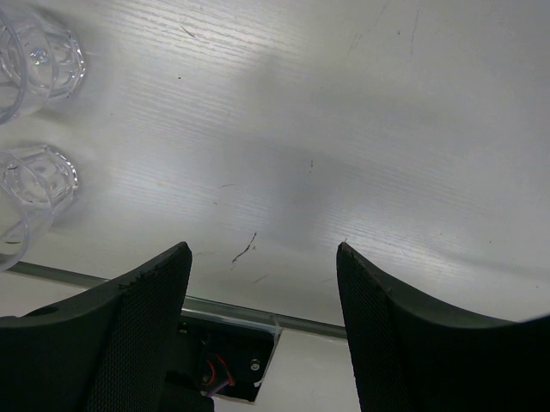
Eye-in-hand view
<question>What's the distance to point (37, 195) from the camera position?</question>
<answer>Its depth is about 29.9 centimeters.</answer>
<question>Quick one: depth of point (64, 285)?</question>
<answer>Roughly 33.4 centimeters.</answer>
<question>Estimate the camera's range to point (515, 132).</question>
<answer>It's roughly 29.8 centimeters from the lens.</answer>
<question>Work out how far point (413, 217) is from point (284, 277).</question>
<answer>Just about 14.1 centimeters.</answer>
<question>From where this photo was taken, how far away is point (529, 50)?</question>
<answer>I'd estimate 27.2 centimeters.</answer>
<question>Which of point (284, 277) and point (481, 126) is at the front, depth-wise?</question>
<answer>That would be point (481, 126).</answer>
